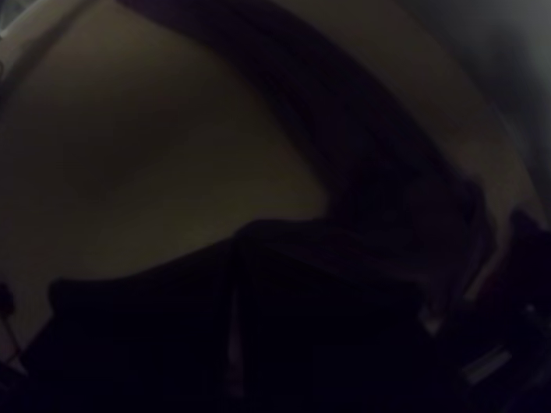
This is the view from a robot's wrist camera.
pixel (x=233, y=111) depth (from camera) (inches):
10
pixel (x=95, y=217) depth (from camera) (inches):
9
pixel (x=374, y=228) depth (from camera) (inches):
8
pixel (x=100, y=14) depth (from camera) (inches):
11
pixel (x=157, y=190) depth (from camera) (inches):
10
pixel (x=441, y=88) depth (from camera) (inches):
11
